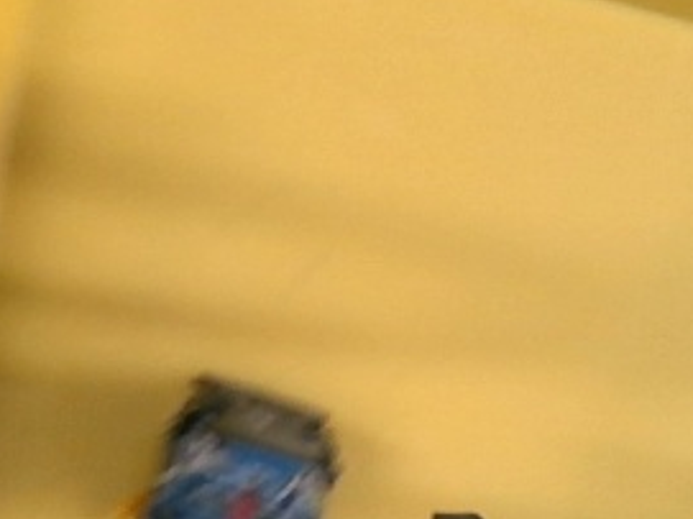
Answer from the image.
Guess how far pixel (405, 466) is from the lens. It's 250mm away.
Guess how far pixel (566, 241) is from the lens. It's 237mm away.
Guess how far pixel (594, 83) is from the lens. It's 226mm away.
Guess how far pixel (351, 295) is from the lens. It's 234mm away.
